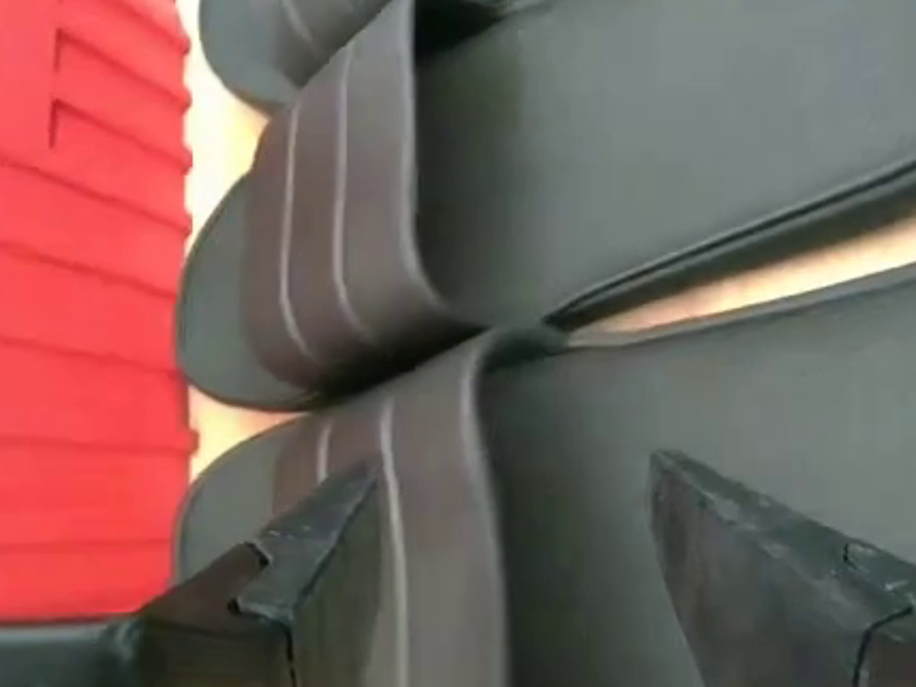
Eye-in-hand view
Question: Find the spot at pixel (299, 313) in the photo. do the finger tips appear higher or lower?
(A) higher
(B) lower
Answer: B

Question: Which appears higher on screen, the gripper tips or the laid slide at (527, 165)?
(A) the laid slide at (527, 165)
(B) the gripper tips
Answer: A

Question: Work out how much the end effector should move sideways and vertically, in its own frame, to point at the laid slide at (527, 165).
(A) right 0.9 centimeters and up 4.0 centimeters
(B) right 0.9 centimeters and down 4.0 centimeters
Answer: A

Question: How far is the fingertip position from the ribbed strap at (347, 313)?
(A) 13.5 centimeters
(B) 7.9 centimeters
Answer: B

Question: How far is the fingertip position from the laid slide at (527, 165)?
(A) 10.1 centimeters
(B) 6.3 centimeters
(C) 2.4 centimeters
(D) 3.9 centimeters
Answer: A

